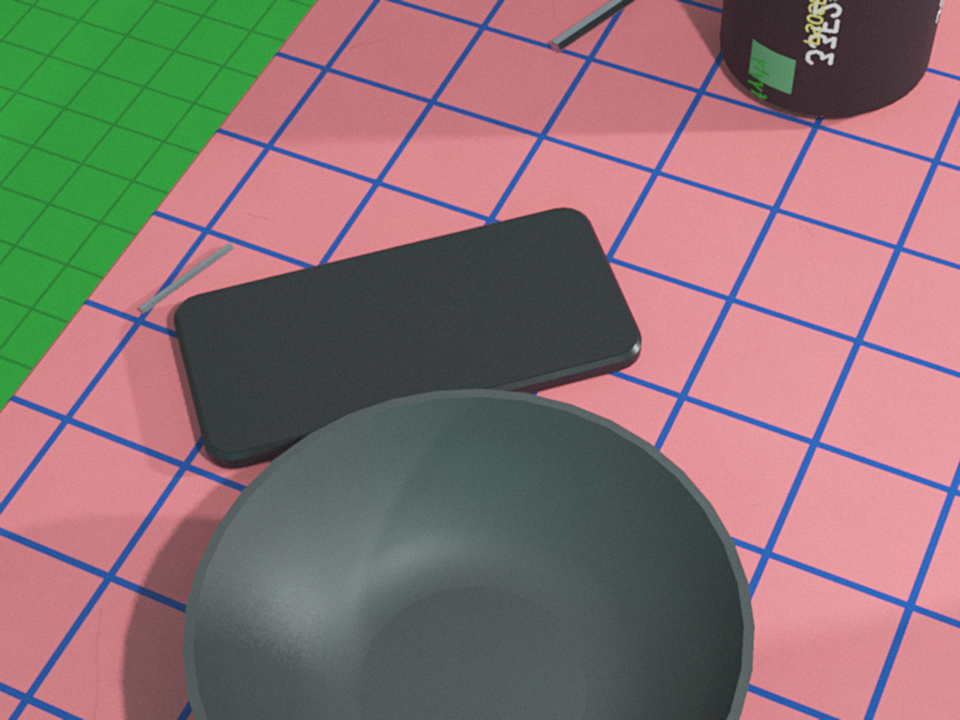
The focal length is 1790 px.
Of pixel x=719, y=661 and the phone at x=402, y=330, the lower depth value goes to pixel x=719, y=661.
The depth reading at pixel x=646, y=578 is 20.9 inches.
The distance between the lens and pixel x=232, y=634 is 20.1 inches.
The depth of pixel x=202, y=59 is 74.7 inches.
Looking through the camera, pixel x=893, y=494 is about 22.3 inches away.
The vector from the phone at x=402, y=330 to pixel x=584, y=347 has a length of 2.4 inches.
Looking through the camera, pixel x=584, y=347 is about 23.5 inches away.
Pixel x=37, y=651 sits 21.3 inches from the camera.
